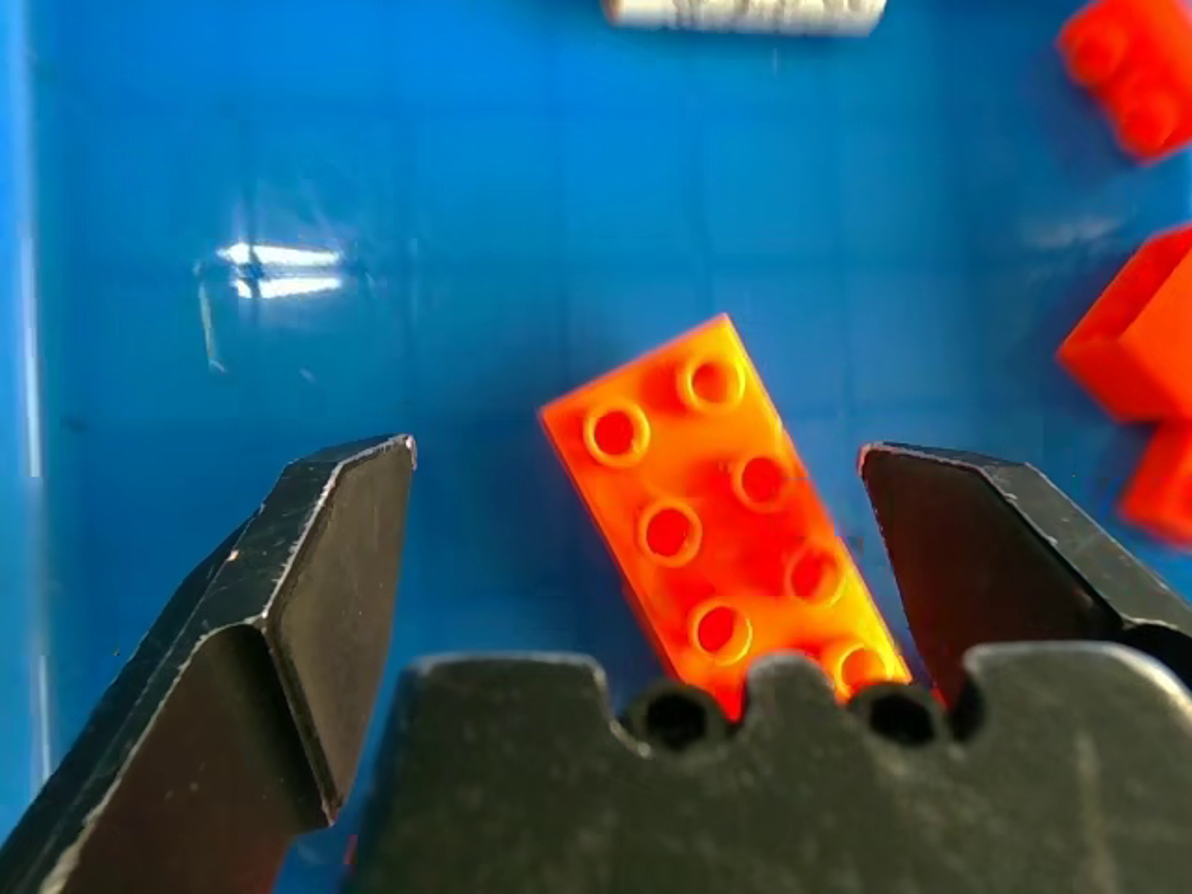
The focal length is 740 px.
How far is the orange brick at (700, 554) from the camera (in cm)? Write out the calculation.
Physical size ≈ 3.2 cm
Edges: (628, 592), (814, 497)
Apparent size = √((814 - 628)² + (592 - 497)²) = 209 px
Distance from the camera = focal length × physical size / apparent size = 740 × 3.2 / 209 = 11.3 cm
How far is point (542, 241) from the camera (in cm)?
13.3
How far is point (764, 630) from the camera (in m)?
0.109
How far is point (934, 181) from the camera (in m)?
0.145
